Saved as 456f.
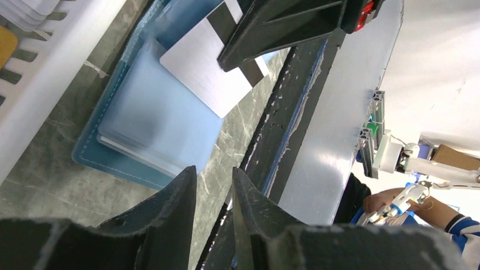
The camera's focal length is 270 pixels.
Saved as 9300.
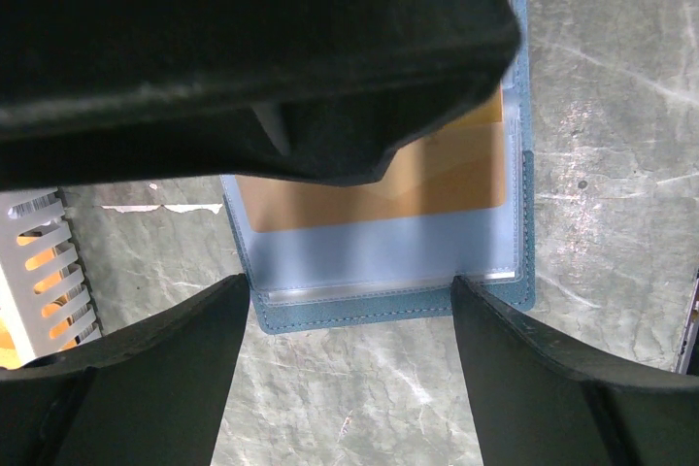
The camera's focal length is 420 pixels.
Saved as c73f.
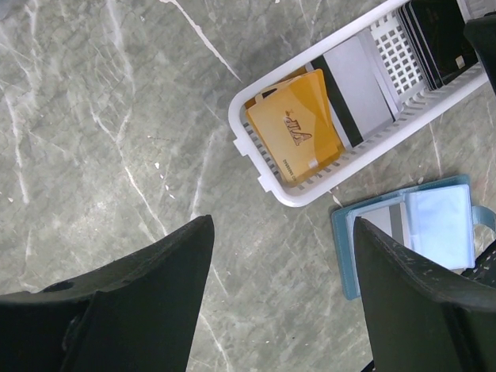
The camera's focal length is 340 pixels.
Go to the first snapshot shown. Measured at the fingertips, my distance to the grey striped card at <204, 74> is 6.6 cm.
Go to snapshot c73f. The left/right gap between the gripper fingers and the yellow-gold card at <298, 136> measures 0.6 cm to the right.
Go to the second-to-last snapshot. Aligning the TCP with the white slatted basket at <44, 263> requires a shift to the left.
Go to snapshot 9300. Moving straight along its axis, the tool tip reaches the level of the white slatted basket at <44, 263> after 0.7 cm.
